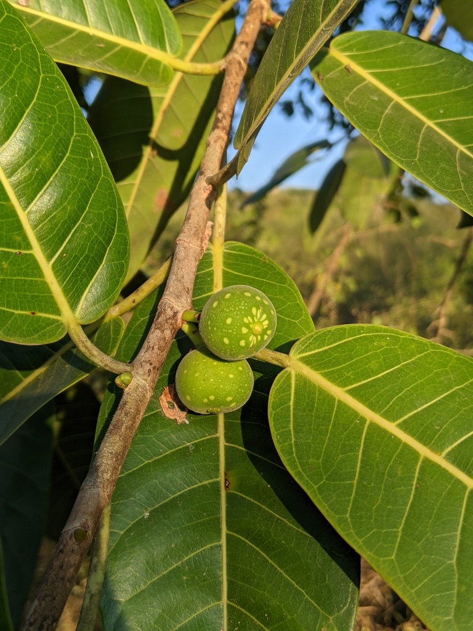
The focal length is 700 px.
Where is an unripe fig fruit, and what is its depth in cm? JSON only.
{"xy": [212, 382], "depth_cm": 16.9}
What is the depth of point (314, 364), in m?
0.181
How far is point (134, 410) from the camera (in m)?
0.156
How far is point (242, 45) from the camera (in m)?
0.225
